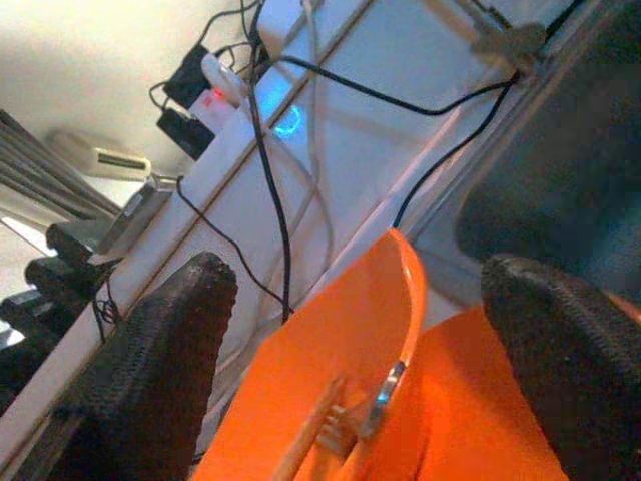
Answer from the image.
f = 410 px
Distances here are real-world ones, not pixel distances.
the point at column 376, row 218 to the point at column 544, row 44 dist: 26 cm
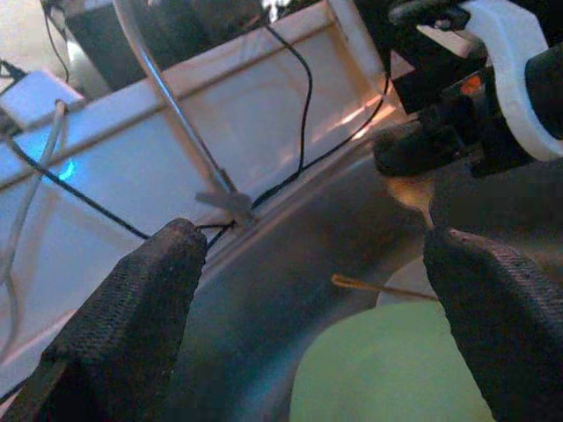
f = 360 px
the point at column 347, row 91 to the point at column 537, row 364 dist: 65 cm
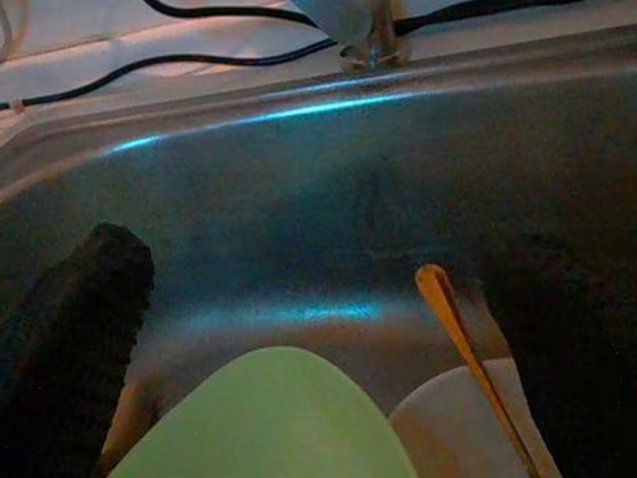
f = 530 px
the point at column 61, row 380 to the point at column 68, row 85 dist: 41 cm
